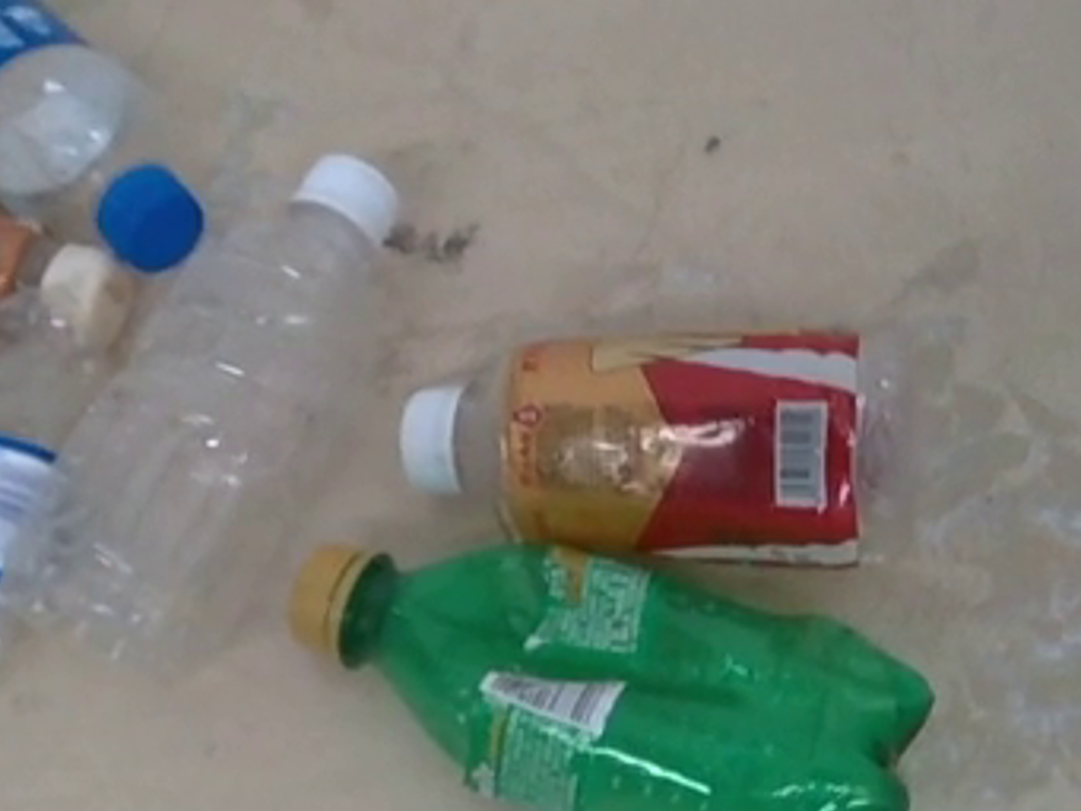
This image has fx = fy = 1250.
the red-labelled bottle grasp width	5.5 centimetres
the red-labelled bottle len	12.7 centimetres
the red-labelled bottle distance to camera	30.3 centimetres
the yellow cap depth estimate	32.8 centimetres
